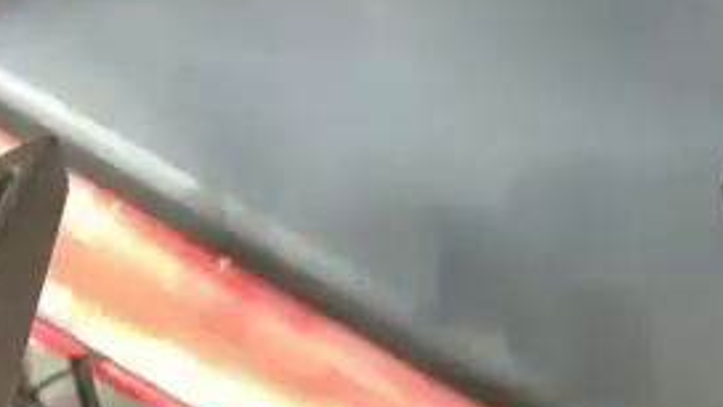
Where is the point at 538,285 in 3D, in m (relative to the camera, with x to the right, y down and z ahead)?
(0.037, 0.017, 0.182)

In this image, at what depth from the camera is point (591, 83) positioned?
0.650 feet

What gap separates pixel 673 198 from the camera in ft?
0.628

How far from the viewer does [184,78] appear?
0.619 ft

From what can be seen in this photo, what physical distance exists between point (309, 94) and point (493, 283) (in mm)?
56

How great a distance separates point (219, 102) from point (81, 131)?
0.097 feet

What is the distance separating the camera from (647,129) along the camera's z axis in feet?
0.643

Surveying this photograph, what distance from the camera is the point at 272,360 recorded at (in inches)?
6.88

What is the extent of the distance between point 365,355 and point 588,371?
0.045m

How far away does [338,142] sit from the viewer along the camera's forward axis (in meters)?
0.188

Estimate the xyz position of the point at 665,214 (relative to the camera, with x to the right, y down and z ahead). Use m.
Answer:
(0.065, 0.002, 0.190)

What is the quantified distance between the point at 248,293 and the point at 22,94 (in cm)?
6.4

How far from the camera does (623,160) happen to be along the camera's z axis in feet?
0.634

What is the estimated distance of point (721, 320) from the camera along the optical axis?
184 mm

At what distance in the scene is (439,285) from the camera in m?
0.180

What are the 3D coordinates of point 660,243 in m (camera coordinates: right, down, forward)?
(0.064, 0.009, 0.188)

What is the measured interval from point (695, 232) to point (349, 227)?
0.074m

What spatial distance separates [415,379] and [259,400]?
0.104ft
